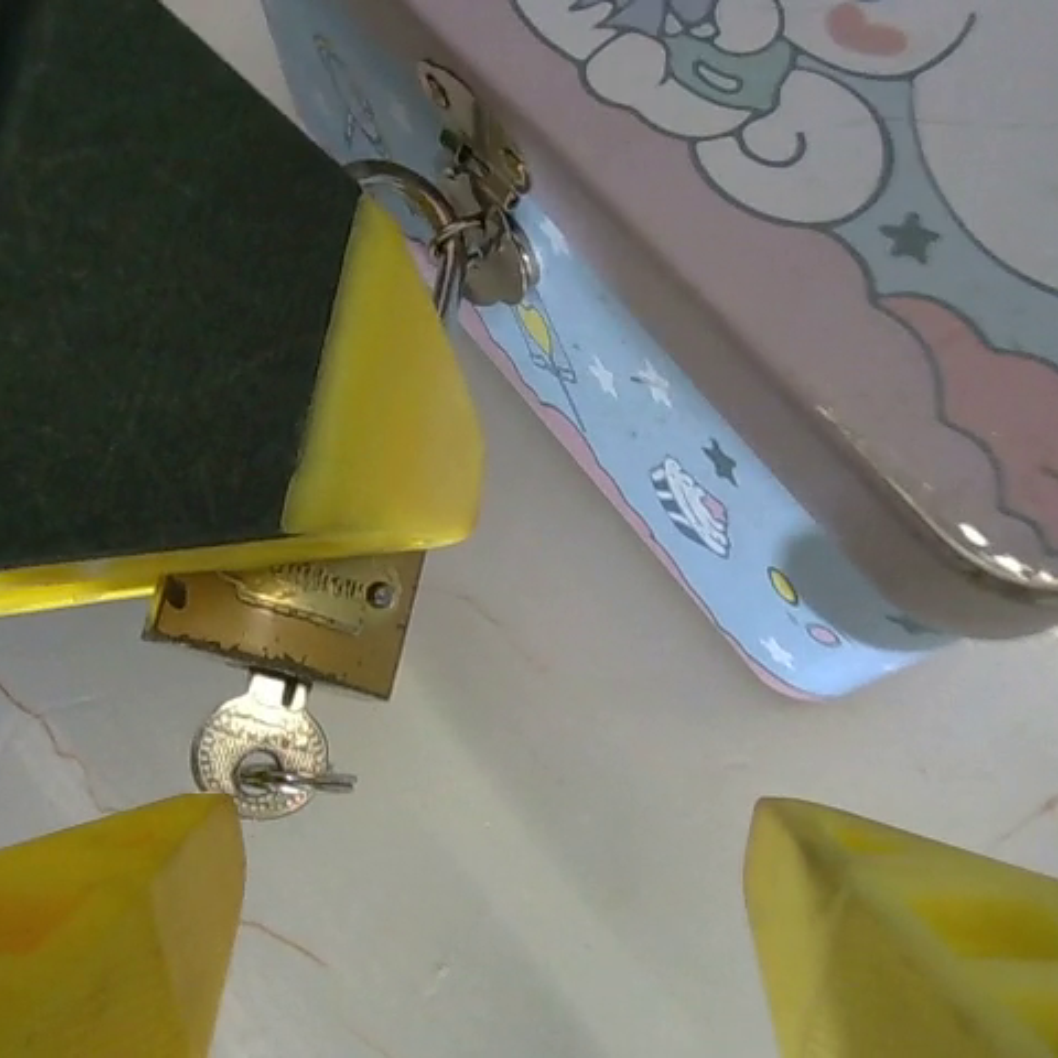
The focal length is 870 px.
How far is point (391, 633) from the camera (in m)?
0.106
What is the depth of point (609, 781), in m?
0.147
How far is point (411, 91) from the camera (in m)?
0.123
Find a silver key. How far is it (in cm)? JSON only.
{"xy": [261, 748], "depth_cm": 10.5}
